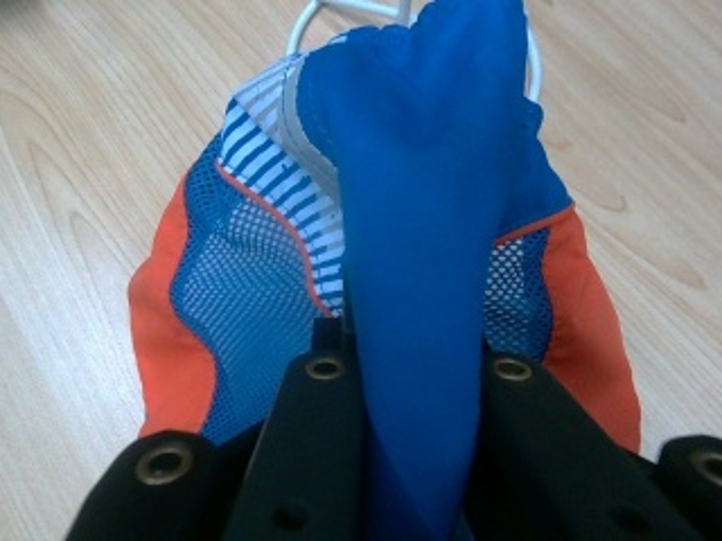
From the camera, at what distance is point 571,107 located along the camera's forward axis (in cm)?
26.6

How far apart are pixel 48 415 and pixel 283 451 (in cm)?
20.3

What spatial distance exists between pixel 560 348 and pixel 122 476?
8.9 centimetres

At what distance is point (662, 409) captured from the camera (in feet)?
0.726

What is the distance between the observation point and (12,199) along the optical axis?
9.39 inches

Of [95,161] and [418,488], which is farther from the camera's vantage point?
[95,161]

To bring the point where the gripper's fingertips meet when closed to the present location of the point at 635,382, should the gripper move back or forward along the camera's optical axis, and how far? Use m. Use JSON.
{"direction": "forward", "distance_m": 0.112}

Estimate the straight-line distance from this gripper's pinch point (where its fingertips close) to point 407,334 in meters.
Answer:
0.037

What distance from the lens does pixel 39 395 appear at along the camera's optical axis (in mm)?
211

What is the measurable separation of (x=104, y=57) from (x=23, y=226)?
0.345ft

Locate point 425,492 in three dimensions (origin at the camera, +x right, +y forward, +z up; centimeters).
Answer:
(0.9, 7.0, -3.1)

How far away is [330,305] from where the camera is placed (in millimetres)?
104

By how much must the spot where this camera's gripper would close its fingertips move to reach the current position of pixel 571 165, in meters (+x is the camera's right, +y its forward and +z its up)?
(0.104, 0.143, 0.060)

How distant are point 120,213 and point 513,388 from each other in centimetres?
22.4

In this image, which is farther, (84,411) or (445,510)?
(84,411)

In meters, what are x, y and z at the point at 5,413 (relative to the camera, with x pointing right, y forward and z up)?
(-0.157, 0.208, -0.063)

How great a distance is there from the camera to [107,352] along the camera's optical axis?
0.218 m

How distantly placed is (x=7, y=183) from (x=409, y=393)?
0.259 m

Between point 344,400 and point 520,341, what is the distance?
2.01 inches

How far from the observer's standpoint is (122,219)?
0.238 m

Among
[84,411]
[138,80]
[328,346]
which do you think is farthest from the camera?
[138,80]

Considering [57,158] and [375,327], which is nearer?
[375,327]

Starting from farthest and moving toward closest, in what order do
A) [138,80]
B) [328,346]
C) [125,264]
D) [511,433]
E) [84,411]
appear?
[138,80], [125,264], [84,411], [328,346], [511,433]

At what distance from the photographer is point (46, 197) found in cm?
24.0

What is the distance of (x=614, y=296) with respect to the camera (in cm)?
23.6

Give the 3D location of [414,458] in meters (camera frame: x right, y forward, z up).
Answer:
(0.008, 0.071, -0.027)

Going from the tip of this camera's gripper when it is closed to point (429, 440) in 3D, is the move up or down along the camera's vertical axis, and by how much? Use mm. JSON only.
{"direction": "down", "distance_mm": 18}
